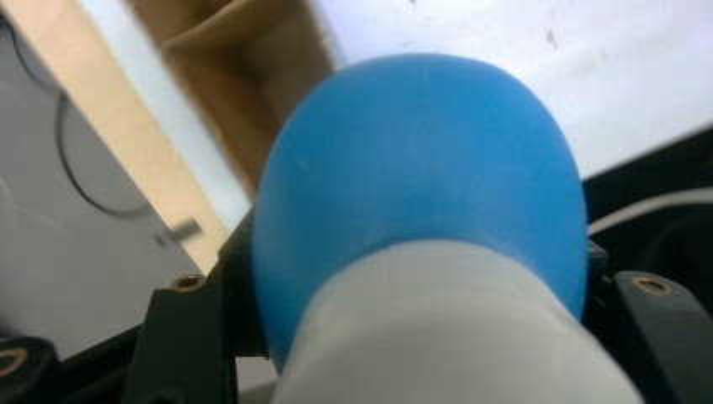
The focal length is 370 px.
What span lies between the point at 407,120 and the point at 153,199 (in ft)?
1.512

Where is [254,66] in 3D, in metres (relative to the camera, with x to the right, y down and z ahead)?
(-0.106, -0.141, 0.378)

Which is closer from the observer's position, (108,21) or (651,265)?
(108,21)

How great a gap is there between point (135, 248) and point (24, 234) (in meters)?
0.369

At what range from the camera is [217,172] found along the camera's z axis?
43.0cm

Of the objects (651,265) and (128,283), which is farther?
(128,283)

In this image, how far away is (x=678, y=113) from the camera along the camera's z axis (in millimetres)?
387

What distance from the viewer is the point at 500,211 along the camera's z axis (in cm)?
7.7

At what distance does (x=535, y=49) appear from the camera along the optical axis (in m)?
0.369

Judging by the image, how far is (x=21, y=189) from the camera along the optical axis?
1144mm

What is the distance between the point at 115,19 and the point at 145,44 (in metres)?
0.037

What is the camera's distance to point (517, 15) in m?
0.359

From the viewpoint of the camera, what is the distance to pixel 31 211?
1171 millimetres

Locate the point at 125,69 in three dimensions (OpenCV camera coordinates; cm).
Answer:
(-25.2, -14.4, 39.3)

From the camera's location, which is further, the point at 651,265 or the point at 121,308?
the point at 121,308

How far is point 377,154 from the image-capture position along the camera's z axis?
0.264ft

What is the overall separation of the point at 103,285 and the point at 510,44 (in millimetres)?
1451

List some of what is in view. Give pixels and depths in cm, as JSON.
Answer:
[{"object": "blue bottle", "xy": [421, 209], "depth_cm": 7.6}]
